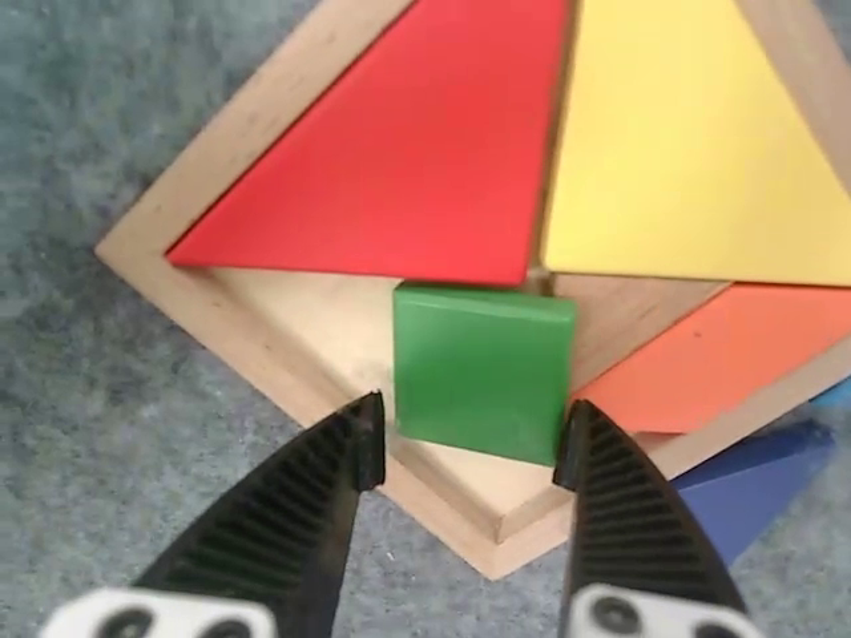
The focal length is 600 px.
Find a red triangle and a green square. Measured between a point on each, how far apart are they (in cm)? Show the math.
Red triangle: pixel (412, 148), depth ≈ 10.3 cm
Green square: pixel (487, 372), depth ≈ 11.8 cm
Offset in the image plane ≈ 4.3 cm
Depth offset = 11.8 - 10.3 = 1.5 cm
Distance = sqrt(offset in the image plane^2 + depth offset^2) = sqrt(4.3^2 + 1.5^2) = 4.6 cm
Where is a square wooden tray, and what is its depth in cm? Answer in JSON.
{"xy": [266, 332], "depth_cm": 12.7}
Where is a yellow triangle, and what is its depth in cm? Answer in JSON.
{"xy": [677, 148], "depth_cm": 10.3}
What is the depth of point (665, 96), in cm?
10.0
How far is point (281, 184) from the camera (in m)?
0.107
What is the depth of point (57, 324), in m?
0.132
